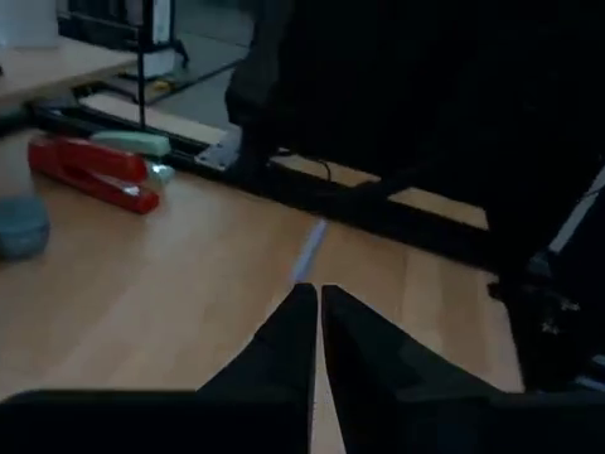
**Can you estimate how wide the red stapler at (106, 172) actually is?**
Around 6.4 cm, I'd say.

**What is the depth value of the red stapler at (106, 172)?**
Close to 49.7 cm.

